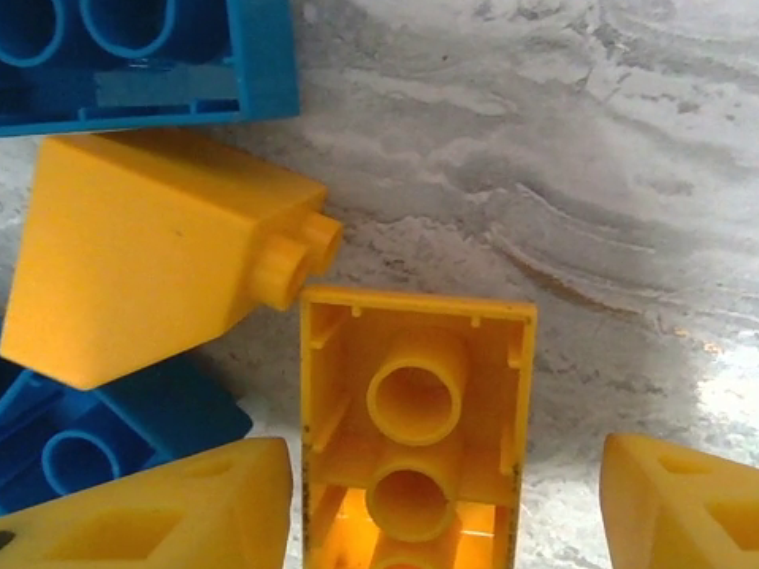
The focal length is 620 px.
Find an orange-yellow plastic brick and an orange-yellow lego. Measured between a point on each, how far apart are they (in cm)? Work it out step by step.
Orange-yellow plastic brick: pixel (417, 382), depth ≈ 10.1 cm
Orange-yellow lego: pixel (164, 232), depth ≈ 7.6 cm
Gap in the image plane ≈ 3.9 cm
Depth gap = 10.1 - 7.6 = 2.5 cm
Distance = √(gap in the image plane² + depth gap²) = √(3.9² + 2.5²) = 4.6 cm
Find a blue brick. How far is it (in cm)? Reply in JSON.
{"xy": [34, 46], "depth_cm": 8.8}
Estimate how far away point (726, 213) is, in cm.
9.7
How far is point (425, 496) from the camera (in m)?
0.10
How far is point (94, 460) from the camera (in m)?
0.11
